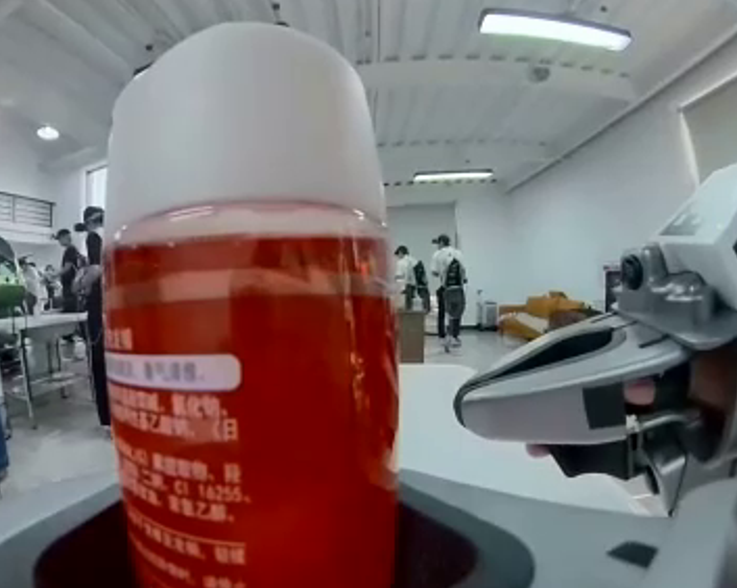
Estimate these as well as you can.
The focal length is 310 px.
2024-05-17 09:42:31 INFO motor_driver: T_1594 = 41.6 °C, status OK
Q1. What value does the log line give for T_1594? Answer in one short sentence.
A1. The log line gives T_1594 as 41.6 °C.

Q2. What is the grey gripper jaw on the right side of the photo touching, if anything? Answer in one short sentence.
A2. It doesn't seem to be touching anything, as there is a gap between it and the red bottle.

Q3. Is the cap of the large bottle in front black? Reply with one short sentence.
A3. No, the cap is white.

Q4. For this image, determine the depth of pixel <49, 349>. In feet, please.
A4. 5.5 feet

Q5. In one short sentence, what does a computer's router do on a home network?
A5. A router passes data between the devices on the home network and the internet.

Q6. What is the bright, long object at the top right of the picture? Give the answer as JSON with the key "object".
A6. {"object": "ceiling light"}

